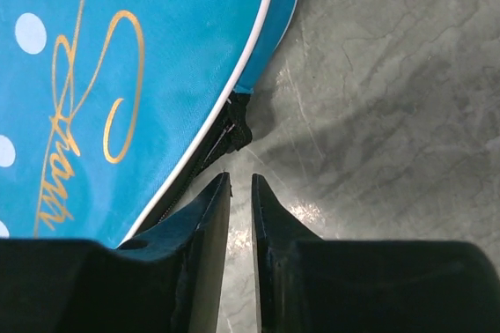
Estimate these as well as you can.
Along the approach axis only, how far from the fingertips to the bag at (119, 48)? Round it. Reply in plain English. Looks like 4 cm.
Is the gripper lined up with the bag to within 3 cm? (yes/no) no
